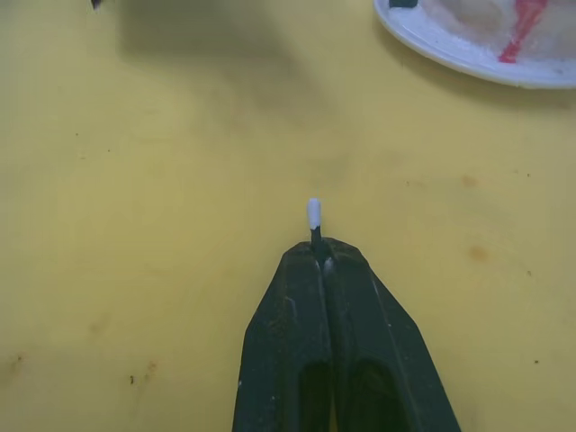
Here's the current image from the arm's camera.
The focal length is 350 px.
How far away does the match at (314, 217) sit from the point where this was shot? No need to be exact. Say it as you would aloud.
Eleven centimetres.
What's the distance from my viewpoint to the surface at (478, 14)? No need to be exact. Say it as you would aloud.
Fifteen centimetres.
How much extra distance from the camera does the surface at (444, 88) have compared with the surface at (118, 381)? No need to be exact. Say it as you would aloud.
Eight centimetres.
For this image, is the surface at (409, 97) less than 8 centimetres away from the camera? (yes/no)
No.
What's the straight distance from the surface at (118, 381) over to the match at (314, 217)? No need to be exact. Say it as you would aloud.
Seven centimetres.
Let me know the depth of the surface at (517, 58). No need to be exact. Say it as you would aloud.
Fifteen centimetres.
